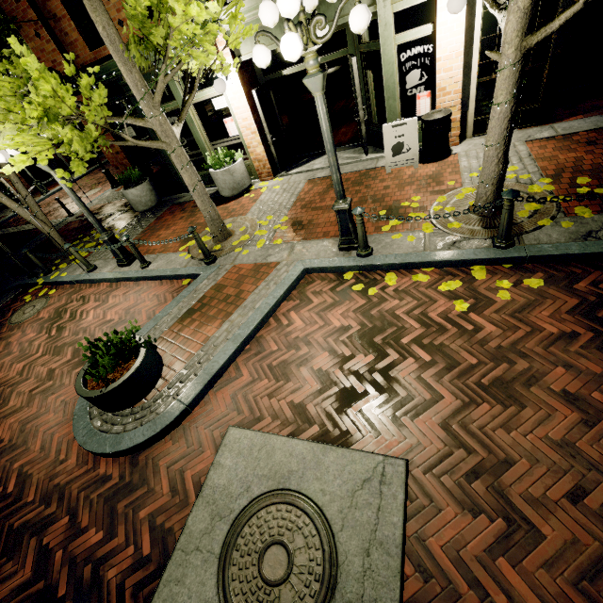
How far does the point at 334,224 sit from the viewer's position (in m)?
6.26

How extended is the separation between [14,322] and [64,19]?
25.9 ft

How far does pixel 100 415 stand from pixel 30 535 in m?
1.37

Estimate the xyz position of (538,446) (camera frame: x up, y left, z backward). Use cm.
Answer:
(-128, -210, -268)

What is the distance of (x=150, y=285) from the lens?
6914 millimetres

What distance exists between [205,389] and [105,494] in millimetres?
1562

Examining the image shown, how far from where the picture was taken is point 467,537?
238cm

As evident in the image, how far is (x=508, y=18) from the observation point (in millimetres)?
3479

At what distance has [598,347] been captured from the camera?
10.3 ft

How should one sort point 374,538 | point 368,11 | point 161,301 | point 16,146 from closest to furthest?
point 374,538 → point 368,11 → point 16,146 → point 161,301

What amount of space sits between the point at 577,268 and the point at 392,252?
237 centimetres

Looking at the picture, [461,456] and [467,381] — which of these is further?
[467,381]

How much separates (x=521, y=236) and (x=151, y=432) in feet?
18.9

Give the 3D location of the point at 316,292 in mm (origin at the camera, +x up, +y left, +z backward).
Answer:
(150, -245, -5055)

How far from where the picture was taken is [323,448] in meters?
3.18

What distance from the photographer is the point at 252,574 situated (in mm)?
2590

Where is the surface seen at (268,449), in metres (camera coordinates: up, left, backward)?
(-1.64, 0.36, -3.33)

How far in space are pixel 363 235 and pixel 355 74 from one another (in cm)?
460

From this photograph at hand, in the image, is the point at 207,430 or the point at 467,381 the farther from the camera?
the point at 207,430

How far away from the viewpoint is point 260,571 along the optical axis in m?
2.59

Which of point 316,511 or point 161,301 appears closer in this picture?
point 316,511

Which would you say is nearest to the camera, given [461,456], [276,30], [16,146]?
[461,456]

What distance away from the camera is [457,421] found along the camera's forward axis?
3.01 m
